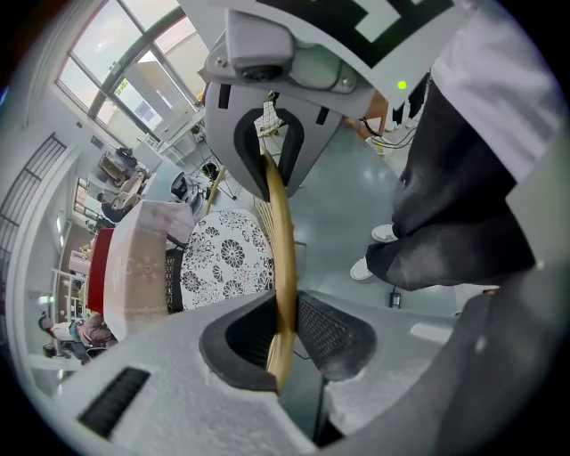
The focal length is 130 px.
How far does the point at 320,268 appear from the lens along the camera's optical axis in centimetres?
75.1

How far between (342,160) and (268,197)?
110.4 centimetres

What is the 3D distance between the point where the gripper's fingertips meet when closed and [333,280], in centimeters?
70.0

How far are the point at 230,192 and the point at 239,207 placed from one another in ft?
0.704

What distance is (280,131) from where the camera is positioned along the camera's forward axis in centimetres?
135.0

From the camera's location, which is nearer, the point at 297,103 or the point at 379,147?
the point at 297,103

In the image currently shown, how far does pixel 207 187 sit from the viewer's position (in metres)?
1.243

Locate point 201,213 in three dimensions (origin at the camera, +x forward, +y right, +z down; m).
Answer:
(1.230, -0.843, -0.122)

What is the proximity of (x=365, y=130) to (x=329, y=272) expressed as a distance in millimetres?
1407

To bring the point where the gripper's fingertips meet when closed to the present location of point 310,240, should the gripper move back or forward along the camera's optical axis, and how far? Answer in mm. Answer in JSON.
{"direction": "forward", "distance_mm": 719}

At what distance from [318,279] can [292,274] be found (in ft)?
2.338

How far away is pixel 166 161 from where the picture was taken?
2443mm

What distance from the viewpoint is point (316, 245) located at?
0.807 meters

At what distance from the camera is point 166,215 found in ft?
1.706

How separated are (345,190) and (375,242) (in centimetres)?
41.3

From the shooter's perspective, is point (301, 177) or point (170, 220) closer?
point (301, 177)

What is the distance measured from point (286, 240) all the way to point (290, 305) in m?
0.052

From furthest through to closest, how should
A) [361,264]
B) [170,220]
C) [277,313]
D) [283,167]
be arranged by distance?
[361,264] → [170,220] → [283,167] → [277,313]

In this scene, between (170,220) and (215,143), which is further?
(170,220)

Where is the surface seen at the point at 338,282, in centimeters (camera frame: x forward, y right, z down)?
(69.1, 30.1, 32.3)

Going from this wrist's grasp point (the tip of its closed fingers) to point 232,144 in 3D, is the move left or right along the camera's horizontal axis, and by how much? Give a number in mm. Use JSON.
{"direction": "left", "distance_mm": 47}

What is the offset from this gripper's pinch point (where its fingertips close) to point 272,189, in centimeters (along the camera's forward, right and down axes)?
(1.2, -1.9, -8.7)

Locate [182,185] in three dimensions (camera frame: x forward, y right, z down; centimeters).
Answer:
(139.7, -128.0, -49.5)

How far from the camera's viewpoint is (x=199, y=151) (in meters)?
1.924

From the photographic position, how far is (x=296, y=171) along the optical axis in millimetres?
114

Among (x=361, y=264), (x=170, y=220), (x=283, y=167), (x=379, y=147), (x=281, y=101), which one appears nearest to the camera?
(x=281, y=101)

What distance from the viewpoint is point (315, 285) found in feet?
2.367
